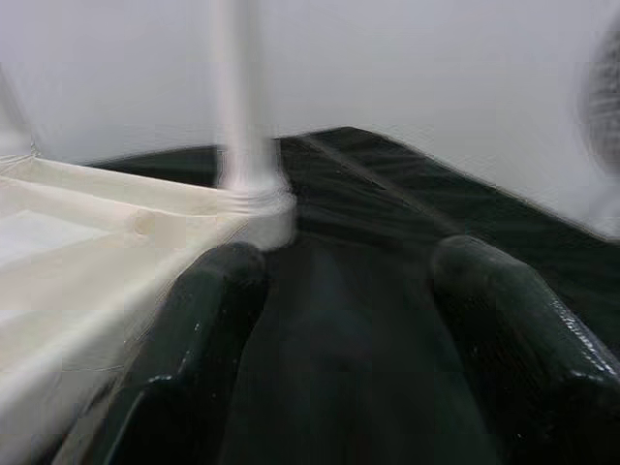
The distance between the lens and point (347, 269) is 26 cm.
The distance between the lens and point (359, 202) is 36 cm.
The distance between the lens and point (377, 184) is 40 cm.
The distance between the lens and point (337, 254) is 28 cm.
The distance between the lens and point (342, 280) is 25 cm.
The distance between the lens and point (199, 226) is 24 cm.
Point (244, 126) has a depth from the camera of 24 cm.
